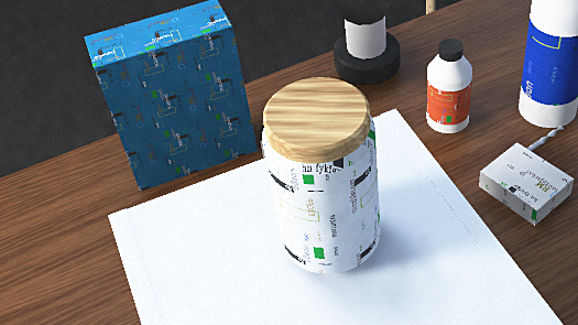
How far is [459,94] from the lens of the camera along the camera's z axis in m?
0.952

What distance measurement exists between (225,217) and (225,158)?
39.9cm

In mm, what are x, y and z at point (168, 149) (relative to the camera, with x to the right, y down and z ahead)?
(-147, -17, 961)

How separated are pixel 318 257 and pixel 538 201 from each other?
42.3 centimetres

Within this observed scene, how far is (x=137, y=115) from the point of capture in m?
0.908

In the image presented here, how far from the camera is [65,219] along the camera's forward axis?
0.975m

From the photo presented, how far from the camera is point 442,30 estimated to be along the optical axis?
1.151m

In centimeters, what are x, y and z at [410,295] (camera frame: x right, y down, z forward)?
(8.5, 9.4, 54.2)

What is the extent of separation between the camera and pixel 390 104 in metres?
1.052

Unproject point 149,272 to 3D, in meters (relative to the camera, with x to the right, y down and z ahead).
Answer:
(-0.103, 0.081, 0.584)

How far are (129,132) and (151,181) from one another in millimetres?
89

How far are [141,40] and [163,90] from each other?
6.4 cm

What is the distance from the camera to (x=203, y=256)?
58.8cm

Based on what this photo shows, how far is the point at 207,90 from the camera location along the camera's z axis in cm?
92.1

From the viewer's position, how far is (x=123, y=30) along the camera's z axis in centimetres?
88.6

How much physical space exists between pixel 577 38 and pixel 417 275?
46.9 centimetres

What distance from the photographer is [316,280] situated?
561mm
